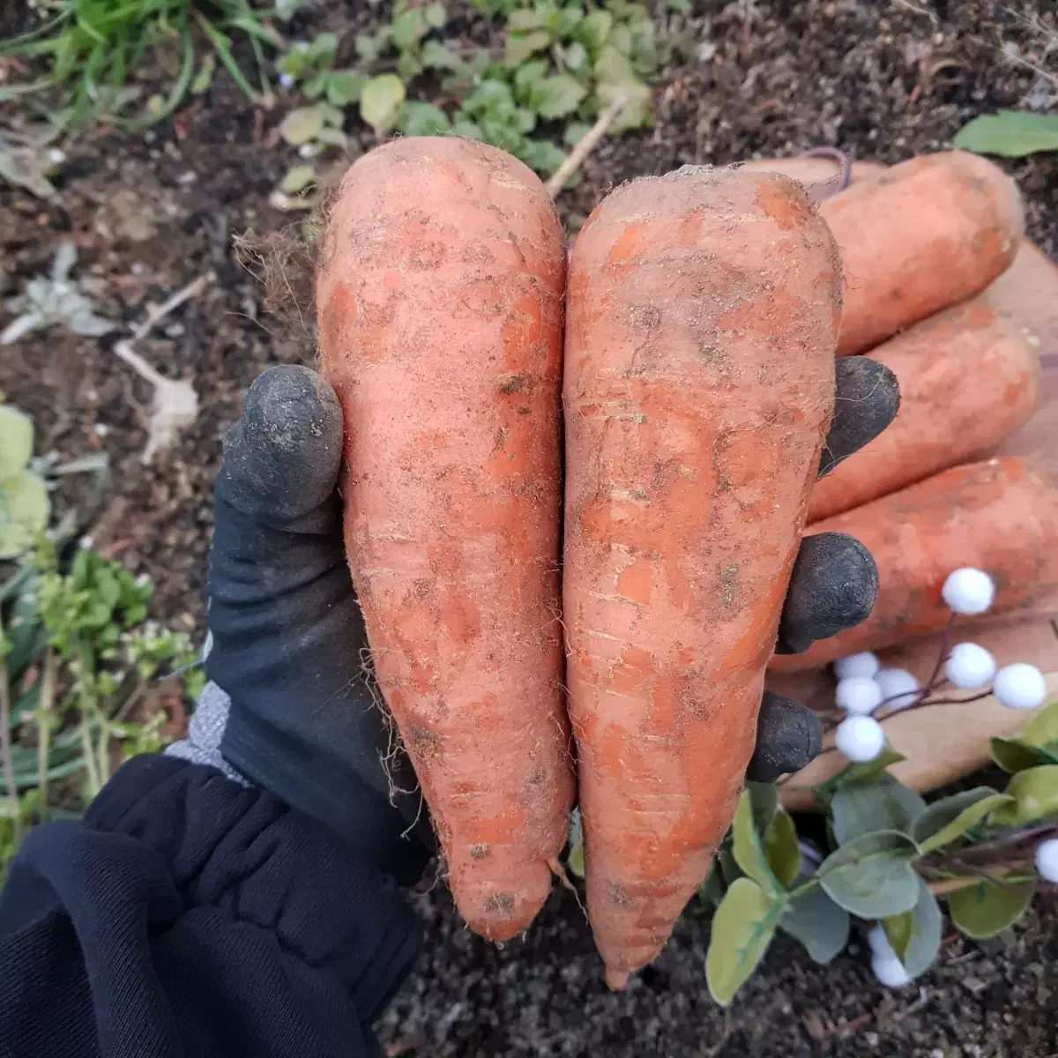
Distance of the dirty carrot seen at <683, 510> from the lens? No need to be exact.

~11 in

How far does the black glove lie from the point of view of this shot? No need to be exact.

~12 in

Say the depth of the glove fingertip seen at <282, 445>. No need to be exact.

~10 in

